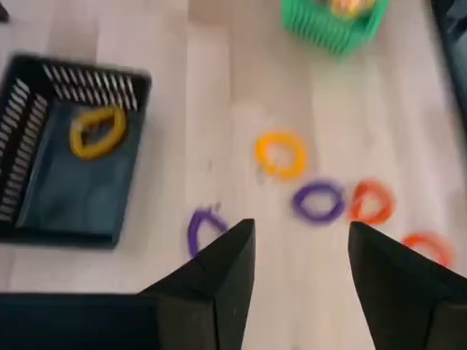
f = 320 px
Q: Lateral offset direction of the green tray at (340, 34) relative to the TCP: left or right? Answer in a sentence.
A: Aligning the TCP with the green tray at (340, 34) requires a shift to the right.
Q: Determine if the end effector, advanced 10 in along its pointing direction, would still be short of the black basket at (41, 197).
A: No
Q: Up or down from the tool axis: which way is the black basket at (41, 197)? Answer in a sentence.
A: In the end effector's frame, the vertical direction toward the black basket at (41, 197) is down.
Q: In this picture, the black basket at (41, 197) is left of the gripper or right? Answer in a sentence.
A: With the gripper as reference, the black basket at (41, 197) sits to the left.
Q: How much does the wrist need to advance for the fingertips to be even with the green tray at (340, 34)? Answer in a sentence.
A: In the pointing direction, the distance still to close between the jaws and the green tray at (340, 34) is 11.7 in.
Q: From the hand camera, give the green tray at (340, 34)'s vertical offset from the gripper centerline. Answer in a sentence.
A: The TCP, moving up or down in the tool frame to center on the green tray at (340, 34), needs to go 3.5 in up.
